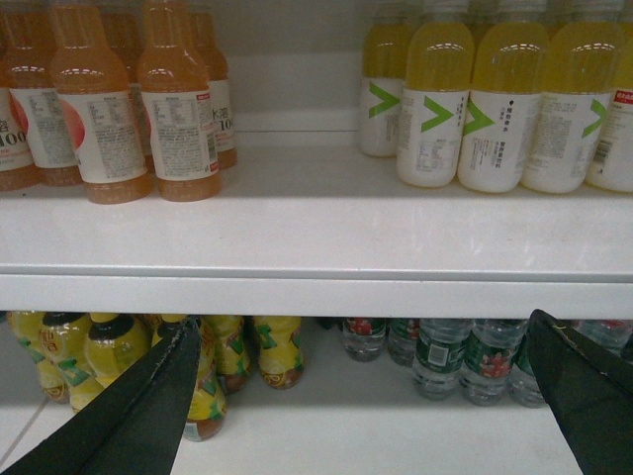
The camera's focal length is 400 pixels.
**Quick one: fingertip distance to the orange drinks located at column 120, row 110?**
14.5 in.

